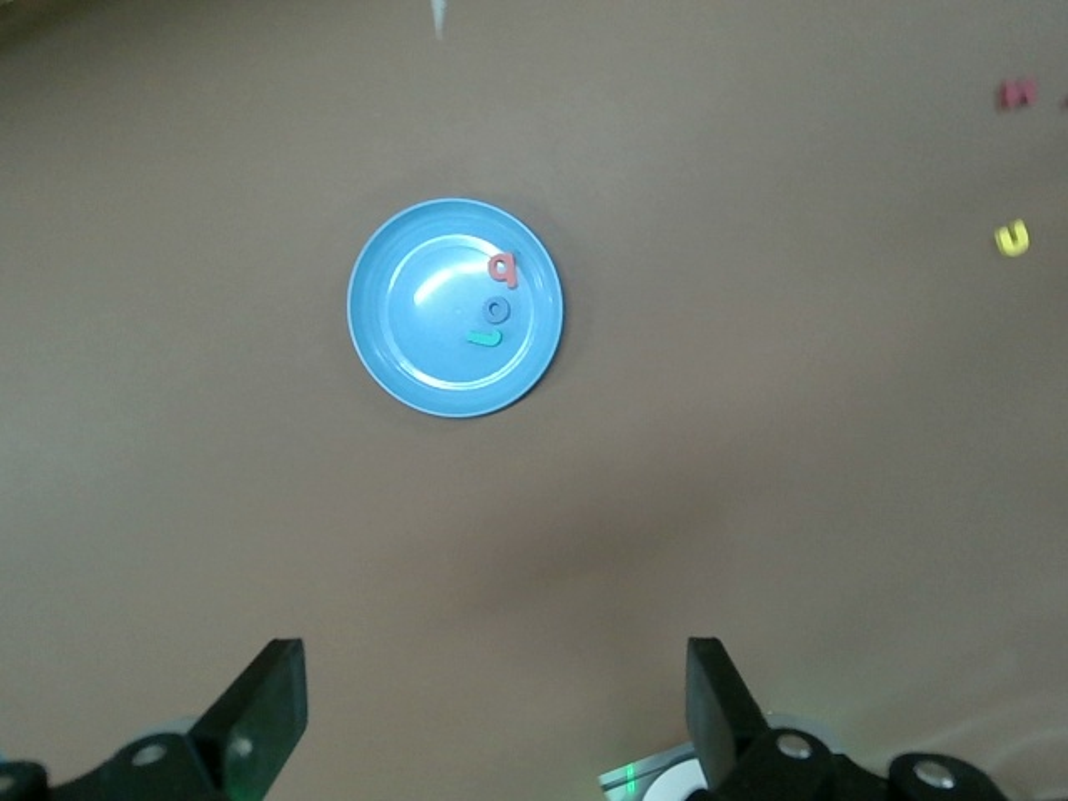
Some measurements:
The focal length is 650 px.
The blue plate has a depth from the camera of 604 millimeters.
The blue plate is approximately 199 millimeters in width.
